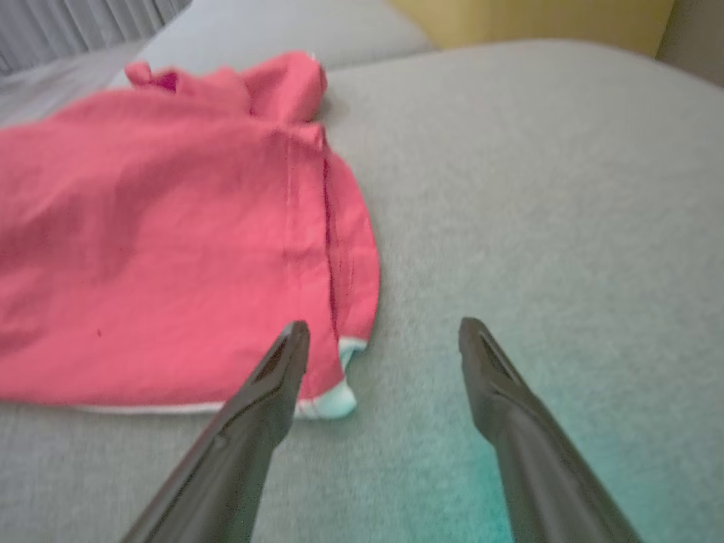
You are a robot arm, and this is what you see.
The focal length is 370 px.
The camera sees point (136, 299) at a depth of 15.8 cm.
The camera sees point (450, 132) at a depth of 24.3 cm.
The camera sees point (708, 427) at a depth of 10.5 cm.
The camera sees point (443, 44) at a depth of 60.9 cm.
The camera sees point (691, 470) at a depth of 9.9 cm.
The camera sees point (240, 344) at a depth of 13.7 cm.
